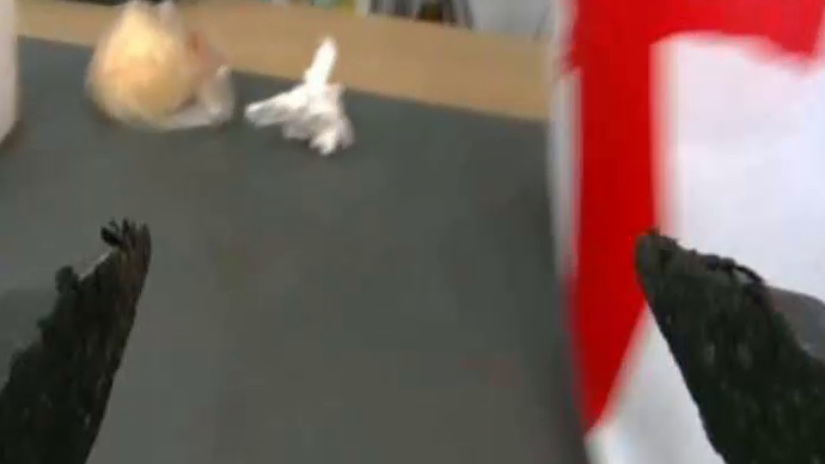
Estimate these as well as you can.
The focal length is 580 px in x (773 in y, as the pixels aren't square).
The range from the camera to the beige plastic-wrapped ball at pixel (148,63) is 42 centimetres.
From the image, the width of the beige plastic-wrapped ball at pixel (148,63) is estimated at 8 centimetres.
